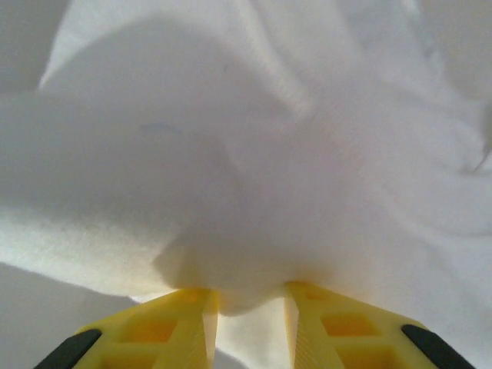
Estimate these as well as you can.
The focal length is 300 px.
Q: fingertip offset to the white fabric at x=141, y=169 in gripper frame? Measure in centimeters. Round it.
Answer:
Left: 3 cm, up: 4 cm and forward: 1 cm.
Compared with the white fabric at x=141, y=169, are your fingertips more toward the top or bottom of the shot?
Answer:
Bottom.
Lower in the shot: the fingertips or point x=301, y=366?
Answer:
Point x=301, y=366.
